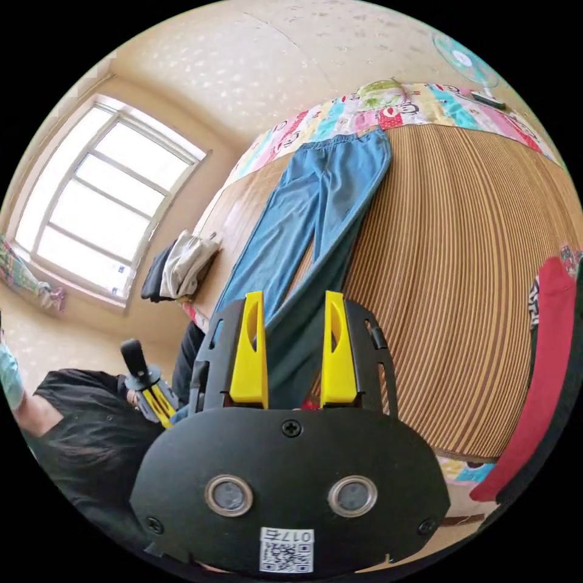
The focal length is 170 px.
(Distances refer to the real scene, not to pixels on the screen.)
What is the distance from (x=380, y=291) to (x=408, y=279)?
0.050 metres

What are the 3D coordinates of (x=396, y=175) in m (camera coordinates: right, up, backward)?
(0.240, 0.277, -0.289)

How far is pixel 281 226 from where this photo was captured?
17.76 inches

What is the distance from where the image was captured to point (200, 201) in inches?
53.74

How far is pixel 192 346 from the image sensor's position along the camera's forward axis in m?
0.584

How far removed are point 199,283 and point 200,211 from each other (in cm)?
116.4

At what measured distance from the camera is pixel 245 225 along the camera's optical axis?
0.601 m

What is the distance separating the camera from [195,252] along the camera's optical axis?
590 mm

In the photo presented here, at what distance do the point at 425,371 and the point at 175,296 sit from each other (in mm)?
754

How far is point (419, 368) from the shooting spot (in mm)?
186

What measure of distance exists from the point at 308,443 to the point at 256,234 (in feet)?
1.785

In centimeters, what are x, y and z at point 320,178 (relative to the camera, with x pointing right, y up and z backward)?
(8.0, 32.8, -40.3)

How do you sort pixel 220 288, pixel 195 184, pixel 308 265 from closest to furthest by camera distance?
pixel 308 265, pixel 220 288, pixel 195 184

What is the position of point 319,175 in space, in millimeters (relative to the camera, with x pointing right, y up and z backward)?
(78, 346, -411)

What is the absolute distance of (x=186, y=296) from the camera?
0.648 metres

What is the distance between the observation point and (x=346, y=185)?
34.6 centimetres

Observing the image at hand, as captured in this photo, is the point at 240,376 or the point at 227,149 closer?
the point at 240,376

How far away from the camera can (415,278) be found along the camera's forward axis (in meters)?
0.224

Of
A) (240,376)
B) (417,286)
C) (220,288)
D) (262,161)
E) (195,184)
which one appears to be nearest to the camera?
(240,376)

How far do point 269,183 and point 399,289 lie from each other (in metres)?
0.643

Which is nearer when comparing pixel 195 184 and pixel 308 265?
pixel 308 265

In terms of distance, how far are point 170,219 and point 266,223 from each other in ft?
4.496
